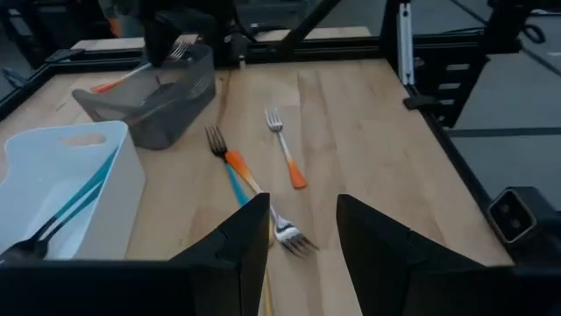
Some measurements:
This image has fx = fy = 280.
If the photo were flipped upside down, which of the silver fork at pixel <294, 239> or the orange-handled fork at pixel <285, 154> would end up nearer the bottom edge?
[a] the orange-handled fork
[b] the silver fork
[a] the orange-handled fork
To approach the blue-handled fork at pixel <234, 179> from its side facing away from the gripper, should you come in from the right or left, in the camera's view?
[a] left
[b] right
[a] left
